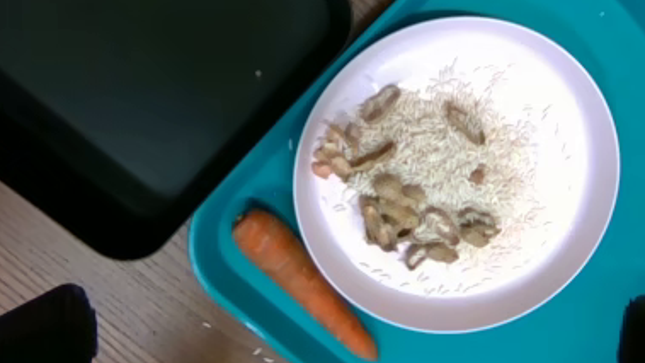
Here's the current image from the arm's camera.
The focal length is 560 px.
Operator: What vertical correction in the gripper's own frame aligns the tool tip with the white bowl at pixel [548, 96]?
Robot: You'd move 0.055m down.
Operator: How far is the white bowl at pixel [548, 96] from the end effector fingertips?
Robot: The white bowl at pixel [548, 96] is 0.254m away.
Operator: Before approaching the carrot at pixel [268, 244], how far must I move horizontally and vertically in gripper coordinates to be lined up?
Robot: Go 0.050m to the left and 0.124m down.
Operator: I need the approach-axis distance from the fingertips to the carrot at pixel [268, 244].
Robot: 0.174m from the fingertips.
